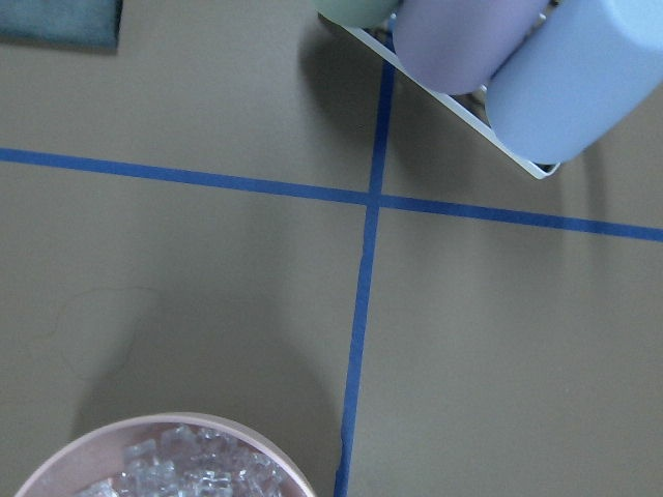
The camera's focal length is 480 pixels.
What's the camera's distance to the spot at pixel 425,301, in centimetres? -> 37.1 centimetres
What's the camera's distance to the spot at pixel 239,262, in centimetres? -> 37.0 centimetres
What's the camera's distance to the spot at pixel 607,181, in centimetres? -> 38.0 centimetres
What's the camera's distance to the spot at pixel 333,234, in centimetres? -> 37.3 centimetres
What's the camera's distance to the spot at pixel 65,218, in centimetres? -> 37.0 centimetres
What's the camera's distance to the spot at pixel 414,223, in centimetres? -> 37.5 centimetres
